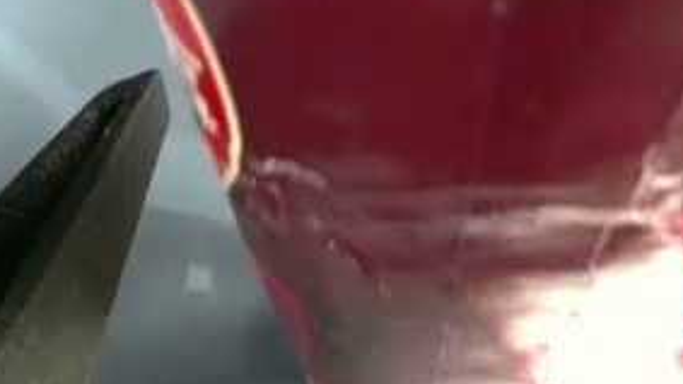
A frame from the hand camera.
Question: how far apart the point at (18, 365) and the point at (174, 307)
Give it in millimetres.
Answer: Approximately 117 millimetres.

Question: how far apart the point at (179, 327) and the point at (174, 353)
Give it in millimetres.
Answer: Approximately 6 millimetres.

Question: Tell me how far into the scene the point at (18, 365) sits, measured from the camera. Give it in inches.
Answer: Approximately 3.4 inches.

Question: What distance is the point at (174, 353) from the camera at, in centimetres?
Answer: Approximately 19.7 centimetres.

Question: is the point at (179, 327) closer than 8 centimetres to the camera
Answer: No.

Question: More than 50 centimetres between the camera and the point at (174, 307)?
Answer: No.

